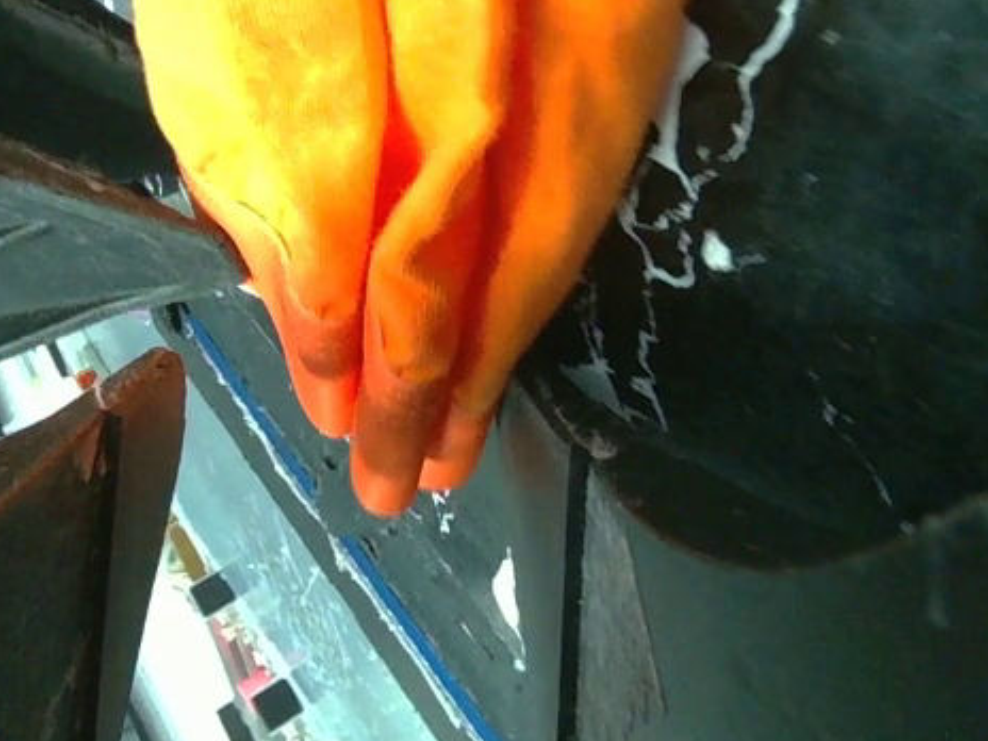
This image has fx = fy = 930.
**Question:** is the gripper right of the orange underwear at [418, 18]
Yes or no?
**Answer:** No.

